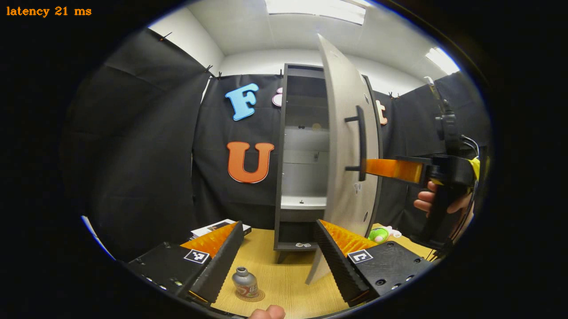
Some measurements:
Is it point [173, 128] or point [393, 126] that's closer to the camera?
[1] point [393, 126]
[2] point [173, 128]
2

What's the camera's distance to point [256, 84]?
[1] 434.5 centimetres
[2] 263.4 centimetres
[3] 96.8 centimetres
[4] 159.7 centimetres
3

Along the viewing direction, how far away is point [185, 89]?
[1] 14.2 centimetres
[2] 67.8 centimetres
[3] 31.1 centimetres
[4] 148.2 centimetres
2

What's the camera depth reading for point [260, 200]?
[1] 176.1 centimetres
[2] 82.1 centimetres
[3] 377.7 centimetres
2

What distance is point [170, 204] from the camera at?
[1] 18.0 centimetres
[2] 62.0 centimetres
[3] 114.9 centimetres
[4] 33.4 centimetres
2

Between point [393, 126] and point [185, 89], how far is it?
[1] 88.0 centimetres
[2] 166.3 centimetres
2

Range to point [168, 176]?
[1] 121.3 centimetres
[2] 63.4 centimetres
2

